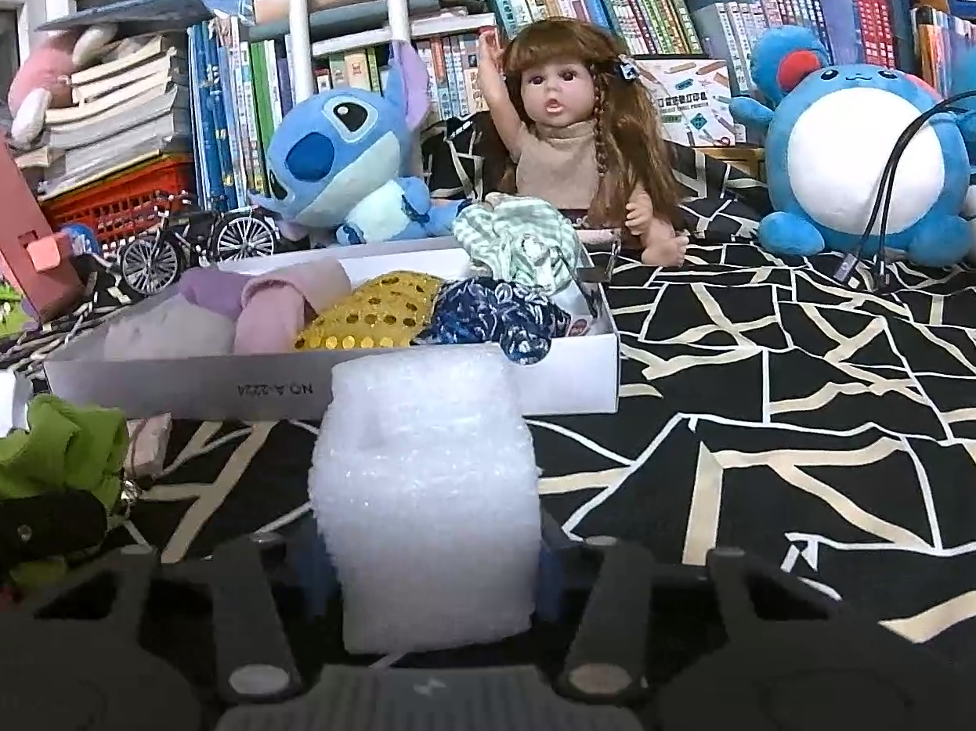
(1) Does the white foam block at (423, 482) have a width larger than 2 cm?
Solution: yep
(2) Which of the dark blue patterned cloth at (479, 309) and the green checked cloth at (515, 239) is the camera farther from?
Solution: the green checked cloth
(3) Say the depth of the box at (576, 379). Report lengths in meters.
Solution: 0.235 m
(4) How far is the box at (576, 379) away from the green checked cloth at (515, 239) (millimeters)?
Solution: 124 mm
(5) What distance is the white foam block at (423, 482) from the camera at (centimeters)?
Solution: 11.8 cm
